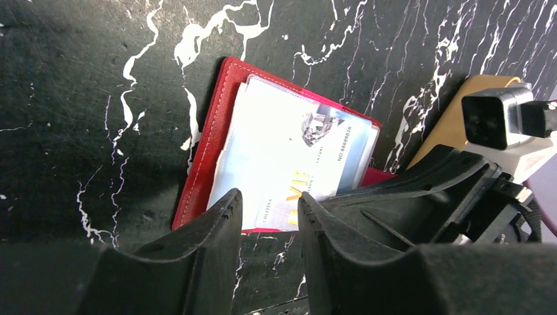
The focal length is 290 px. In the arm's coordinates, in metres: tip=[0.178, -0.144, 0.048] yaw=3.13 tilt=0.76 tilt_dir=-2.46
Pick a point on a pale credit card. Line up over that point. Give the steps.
Pale credit card: at (289, 154)
Going straight down, the gripper lands at: (241, 174)
Error right in the image: about 0.036 m
Error up in the image: about 0.005 m
Image right, in the arm's axes = (cos(yaw), sin(yaw)) = (cos(3.13), sin(3.13)) = (-1.000, 0.012)
Image up, in the arm's axes = (-sin(yaw), cos(yaw)) = (-0.012, -1.000)
Move = error right * image right + error up * image up = 0.036 * (-1.000, 0.012) + 0.005 * (-0.012, -1.000) = (-0.036, -0.005) m
Target = tip + move = (0.178, -0.144) + (-0.036, -0.005) = (0.142, -0.149) m
Distance to move = sqrt((-0.036)^2 + (-0.005)^2) = 0.036 m
Lined up before moving (within 0.02 m)? 0.036 >= 0.02, so no
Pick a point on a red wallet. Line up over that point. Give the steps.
Red wallet: at (209, 141)
Going straight down, the gripper lands at: (241, 174)
Error right in the image: about -0.015 m
Error up in the image: about 0.023 m
Image right, in the arm's axes = (cos(yaw), sin(yaw)) = (cos(3.13), sin(3.13)) = (-1.000, 0.012)
Image up, in the arm's axes = (-sin(yaw), cos(yaw)) = (-0.012, -1.000)
Move = error right * image right + error up * image up = -0.015 * (-1.000, 0.012) + 0.023 * (-0.012, -1.000) = (0.015, -0.023) m
Target = tip + move = (0.178, -0.144) + (0.015, -0.023) = (0.193, -0.167) m
Distance to move = sqrt(0.015^2 + (-0.023)^2) = 0.027 m
Lined up before moving (within 0.02 m)? 0.027 >= 0.02, so no
